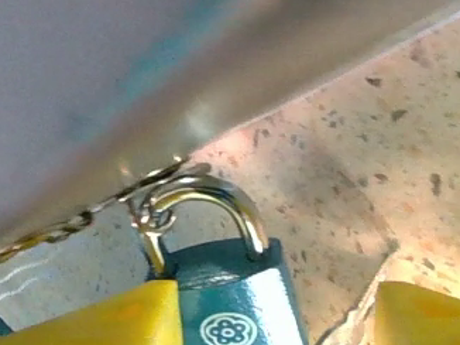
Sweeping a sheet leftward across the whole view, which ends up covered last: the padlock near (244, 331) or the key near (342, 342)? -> the padlock
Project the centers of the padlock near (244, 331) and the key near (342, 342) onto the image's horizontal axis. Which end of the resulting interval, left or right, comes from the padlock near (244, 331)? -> left
